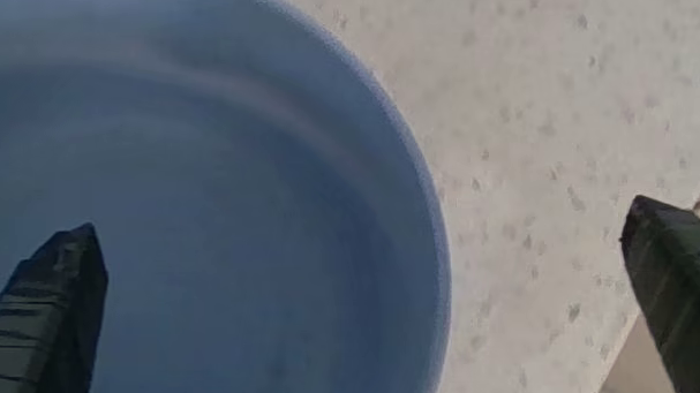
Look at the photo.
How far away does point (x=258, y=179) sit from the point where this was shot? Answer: around 19.0 centimetres
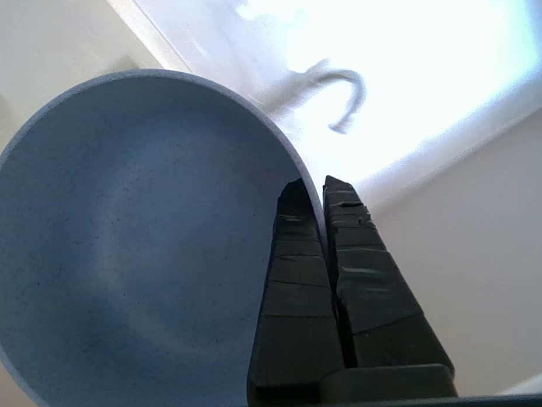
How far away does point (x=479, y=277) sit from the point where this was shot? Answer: around 73.2 centimetres
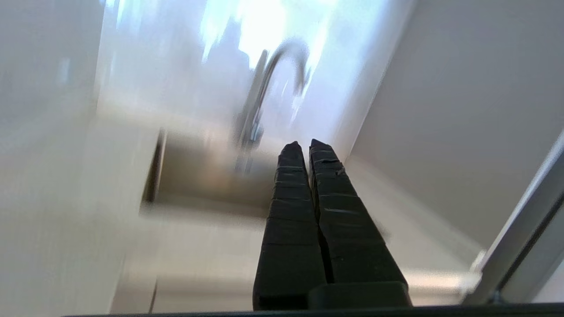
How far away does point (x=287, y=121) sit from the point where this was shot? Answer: around 103.1 centimetres
